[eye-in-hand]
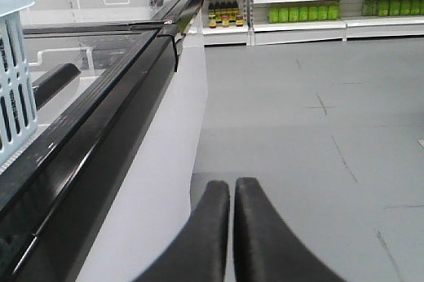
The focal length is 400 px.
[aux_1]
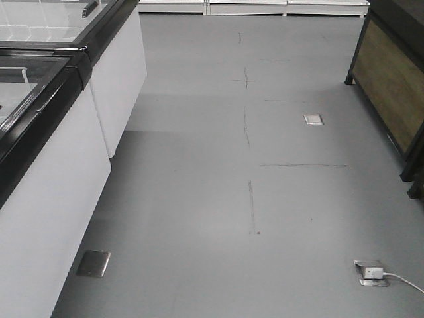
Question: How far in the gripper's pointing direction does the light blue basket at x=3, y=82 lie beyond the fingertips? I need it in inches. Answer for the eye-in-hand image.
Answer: Roughly 9.8 in.

